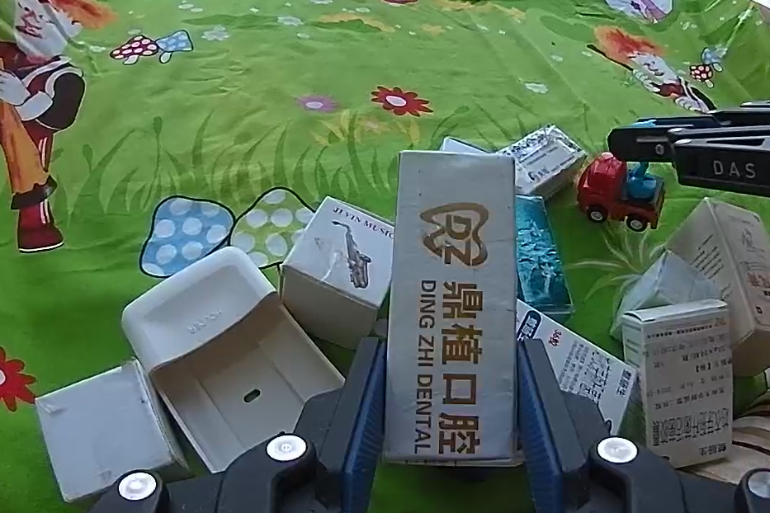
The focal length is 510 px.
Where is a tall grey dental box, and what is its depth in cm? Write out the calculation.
Pixel: (451, 275)
Endpoints: (389, 309), (514, 309)
Span in the image = 514 - 389 = 125 px
Actual span ~ 2.9 cm
Depth = focal length * actual span / span in the image = 510 * 2.9 / 125 = 11.8 cm
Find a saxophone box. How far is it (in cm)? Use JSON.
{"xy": [337, 268], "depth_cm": 18.7}
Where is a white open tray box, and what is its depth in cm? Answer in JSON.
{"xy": [226, 357], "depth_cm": 18.4}
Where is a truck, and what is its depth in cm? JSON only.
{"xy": [621, 192], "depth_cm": 28.3}
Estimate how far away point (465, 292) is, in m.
0.119
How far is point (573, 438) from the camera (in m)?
0.083
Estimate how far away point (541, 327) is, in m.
0.200
